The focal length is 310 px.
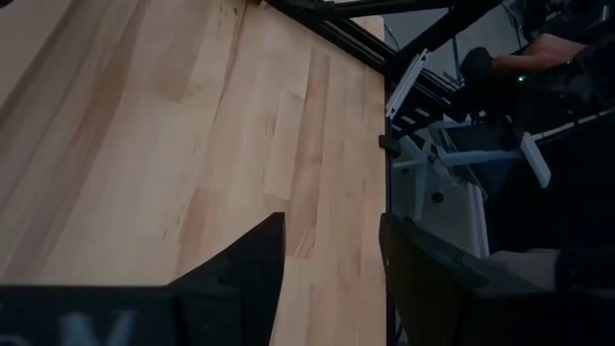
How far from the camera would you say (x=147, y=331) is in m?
0.035

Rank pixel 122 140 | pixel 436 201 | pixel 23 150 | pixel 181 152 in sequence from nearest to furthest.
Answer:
pixel 23 150, pixel 122 140, pixel 181 152, pixel 436 201

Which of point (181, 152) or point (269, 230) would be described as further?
point (181, 152)

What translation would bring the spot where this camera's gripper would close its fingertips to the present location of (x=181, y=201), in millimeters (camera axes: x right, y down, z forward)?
(-165, 11, 266)

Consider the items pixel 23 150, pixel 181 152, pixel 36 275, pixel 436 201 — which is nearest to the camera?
pixel 36 275

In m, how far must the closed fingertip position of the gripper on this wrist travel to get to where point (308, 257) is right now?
0.357

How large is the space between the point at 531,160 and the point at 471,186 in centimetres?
44.3

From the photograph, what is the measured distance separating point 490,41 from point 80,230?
4392 millimetres

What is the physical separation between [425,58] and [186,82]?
473 mm

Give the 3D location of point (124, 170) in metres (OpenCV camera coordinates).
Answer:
(-0.210, -0.006, 0.351)

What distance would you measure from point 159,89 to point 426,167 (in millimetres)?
1823

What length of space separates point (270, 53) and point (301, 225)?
29.7 cm

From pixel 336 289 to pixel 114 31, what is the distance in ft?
1.513

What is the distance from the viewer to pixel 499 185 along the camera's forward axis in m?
1.549

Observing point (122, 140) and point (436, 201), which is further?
point (436, 201)

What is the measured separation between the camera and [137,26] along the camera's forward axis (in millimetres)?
410

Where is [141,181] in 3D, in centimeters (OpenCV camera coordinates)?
(-19.4, 0.6, 35.8)

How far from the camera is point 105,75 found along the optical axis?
14.53 inches

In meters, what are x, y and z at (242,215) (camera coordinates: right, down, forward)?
(-0.089, 0.053, 0.415)

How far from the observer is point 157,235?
0.349m

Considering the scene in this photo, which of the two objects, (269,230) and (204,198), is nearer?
(269,230)

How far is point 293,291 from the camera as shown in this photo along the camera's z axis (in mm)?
422

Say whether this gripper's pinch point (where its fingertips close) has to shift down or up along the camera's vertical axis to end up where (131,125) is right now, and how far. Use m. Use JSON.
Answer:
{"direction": "up", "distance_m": 0.080}

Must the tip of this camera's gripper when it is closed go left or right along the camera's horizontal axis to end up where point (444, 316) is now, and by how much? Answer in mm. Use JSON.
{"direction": "right", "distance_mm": 20}

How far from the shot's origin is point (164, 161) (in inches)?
14.91

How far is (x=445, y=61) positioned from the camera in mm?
3025

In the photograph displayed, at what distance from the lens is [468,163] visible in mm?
1421
